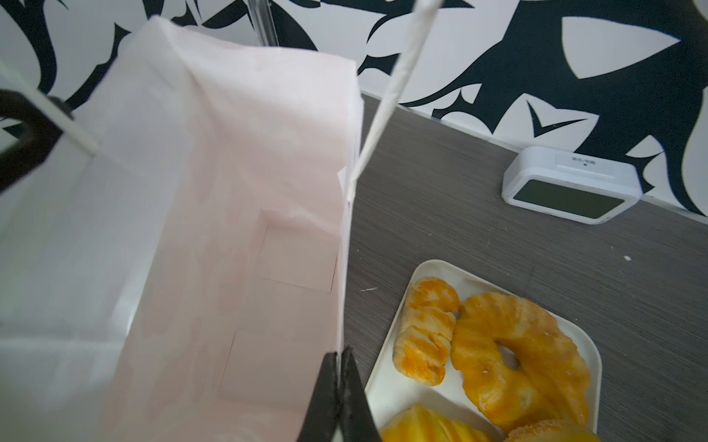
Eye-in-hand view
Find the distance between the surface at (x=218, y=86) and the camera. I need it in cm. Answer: Around 13.8 centimetres
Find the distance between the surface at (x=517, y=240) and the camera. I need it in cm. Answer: Around 36.4 centimetres
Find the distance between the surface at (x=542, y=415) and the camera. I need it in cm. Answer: Around 24.1 centimetres
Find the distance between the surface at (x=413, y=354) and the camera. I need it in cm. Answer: Around 27.1 centimetres
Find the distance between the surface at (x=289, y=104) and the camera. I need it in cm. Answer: Around 13.5 centimetres
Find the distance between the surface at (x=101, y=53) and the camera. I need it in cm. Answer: Around 38.6 centimetres
